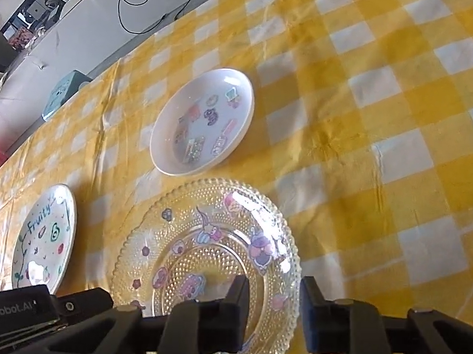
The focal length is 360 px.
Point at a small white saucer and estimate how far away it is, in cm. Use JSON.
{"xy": [206, 117], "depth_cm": 28.2}
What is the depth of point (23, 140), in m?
1.66
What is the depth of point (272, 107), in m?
0.26
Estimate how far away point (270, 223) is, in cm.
20.3
